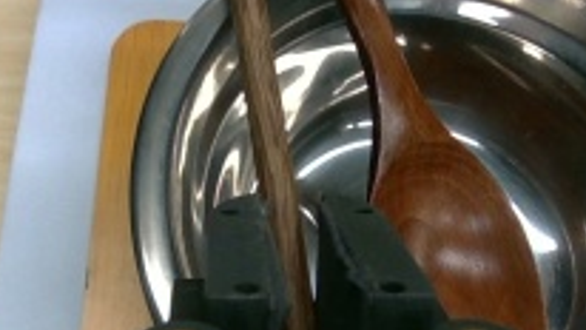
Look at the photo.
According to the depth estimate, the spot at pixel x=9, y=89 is 19.4 cm from the camera.
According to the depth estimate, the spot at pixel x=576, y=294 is 15.6 cm from the camera.
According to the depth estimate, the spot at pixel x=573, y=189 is 16.3 cm from the camera.
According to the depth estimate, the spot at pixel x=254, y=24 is 10.9 cm from the camera.
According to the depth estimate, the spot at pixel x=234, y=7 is 11.4 cm from the camera.
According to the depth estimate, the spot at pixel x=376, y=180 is 13.9 cm from the camera.
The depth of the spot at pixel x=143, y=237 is 10.5 cm.
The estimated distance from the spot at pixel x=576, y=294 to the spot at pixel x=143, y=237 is 11.0 cm.
